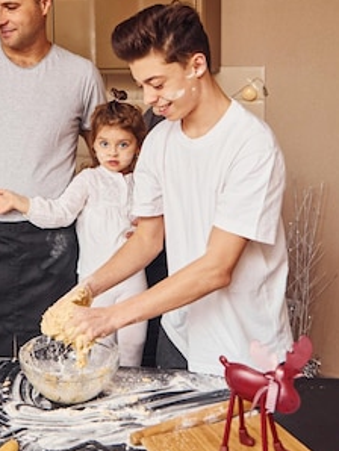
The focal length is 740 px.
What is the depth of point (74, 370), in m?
1.461
